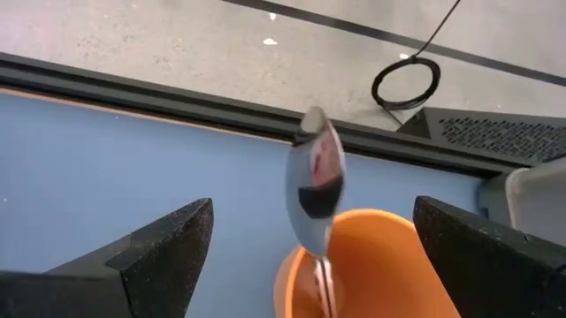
Is the orange cup leftward or rightward of the gripper? Answer in a sentence.
=> Relative to the gripper, the orange cup is on the right.
Robot: what's my move to the spoon in my own frame, on all axes (centimetres)? A rough figure will do. Answer in a sentence.
=> My fingers reach the spoon once I move 0 cm to the right, 2 cm up and 2 cm back.
Would moving the gripper 4 cm in its pointing direction leave it still before the orange cup?
=> No
wrist camera vertical offset from the gripper's centerline to the orange cup
Use centimetres. A rough figure will do. Answer in a sentence.
=> To bring the jaws onto the orange cup vertically in the wrist view, the gripper should travel 6 cm down.
